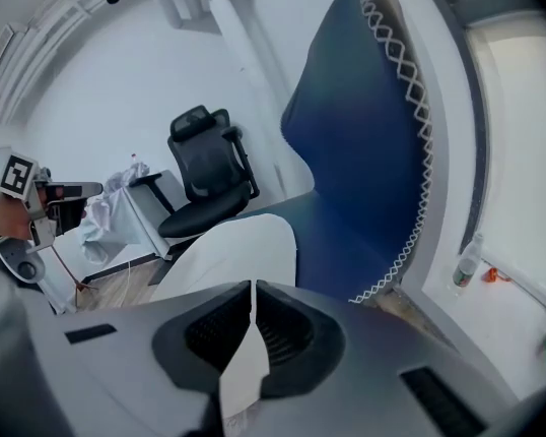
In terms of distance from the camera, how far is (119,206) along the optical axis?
54.9 centimetres

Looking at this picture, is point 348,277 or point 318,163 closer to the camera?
point 348,277

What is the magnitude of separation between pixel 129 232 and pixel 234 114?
1.062 meters

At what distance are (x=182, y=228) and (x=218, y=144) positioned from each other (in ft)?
2.017

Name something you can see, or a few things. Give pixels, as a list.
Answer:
- cushion [233, 247]
- bottle [465, 264]

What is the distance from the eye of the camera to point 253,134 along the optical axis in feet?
3.494

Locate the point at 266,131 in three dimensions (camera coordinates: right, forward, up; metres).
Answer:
(-0.027, 0.714, 0.444)

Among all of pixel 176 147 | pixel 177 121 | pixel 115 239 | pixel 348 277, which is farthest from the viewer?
pixel 176 147

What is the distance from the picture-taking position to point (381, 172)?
16.7cm

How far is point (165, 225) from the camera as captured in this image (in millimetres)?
643

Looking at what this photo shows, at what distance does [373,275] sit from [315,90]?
1.153 feet

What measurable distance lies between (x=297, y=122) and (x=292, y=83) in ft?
1.754

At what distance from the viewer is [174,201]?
900 millimetres

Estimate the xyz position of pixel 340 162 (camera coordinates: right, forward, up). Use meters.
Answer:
(0.123, 0.257, 0.099)

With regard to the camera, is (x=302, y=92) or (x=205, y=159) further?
(x=205, y=159)

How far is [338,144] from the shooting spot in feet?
0.801

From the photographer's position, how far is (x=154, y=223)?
2.164 ft

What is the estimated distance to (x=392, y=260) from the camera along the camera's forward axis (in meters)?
0.177
